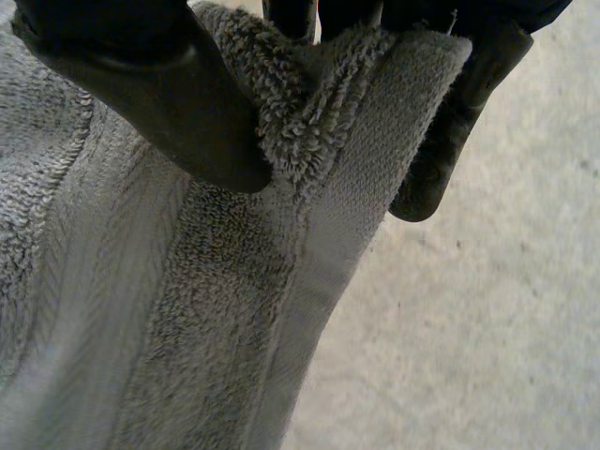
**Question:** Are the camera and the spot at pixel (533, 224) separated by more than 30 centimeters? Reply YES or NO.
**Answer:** YES

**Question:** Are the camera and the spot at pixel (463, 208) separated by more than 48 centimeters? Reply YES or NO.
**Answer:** YES

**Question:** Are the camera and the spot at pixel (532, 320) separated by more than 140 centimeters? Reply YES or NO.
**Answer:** NO

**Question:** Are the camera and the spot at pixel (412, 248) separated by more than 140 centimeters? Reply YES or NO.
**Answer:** NO

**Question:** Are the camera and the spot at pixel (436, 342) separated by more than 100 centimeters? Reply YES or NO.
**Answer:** NO

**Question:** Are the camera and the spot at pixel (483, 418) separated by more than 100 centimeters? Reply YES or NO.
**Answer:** NO

